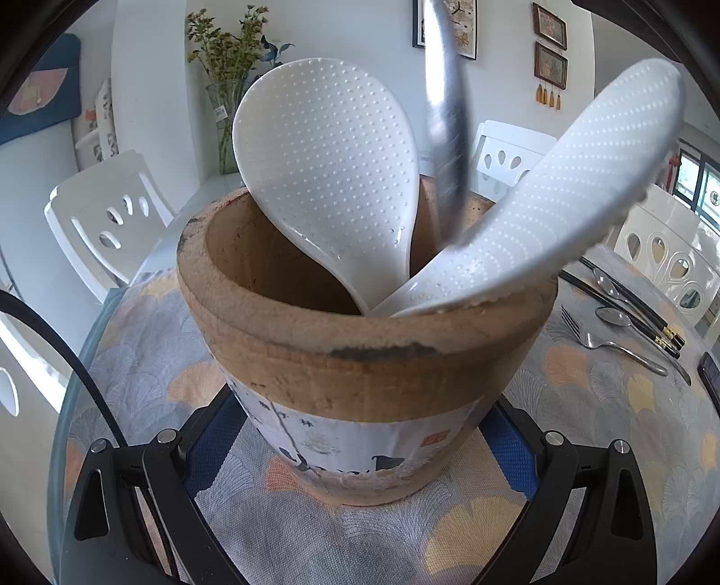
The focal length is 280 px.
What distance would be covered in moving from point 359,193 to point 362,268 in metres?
0.024

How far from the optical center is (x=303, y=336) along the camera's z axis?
35 mm

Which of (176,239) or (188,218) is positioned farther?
(188,218)

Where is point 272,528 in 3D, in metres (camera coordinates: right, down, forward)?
(-0.040, 0.108, 0.093)

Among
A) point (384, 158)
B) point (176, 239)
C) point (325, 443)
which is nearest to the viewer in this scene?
point (325, 443)

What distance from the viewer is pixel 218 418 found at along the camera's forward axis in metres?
0.079

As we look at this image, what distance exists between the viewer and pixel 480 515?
96mm

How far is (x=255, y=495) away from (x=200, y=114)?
83.9 centimetres

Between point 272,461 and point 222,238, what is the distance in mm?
115

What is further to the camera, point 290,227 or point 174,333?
point 174,333

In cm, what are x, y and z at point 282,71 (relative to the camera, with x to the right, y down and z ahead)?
(-2.4, -7.4, 6.4)

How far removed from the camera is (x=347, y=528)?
96 millimetres

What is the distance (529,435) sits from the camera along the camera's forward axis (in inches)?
2.60

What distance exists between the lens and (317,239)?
3.37 inches

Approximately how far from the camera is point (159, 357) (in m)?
0.170

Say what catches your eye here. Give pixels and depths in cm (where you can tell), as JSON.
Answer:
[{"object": "wooden utensil holder", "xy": [360, 360], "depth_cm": 3.3}, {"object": "blurred metal handle", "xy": [445, 135]}]

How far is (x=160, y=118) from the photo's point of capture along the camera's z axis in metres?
0.462

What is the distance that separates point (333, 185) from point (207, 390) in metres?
0.149
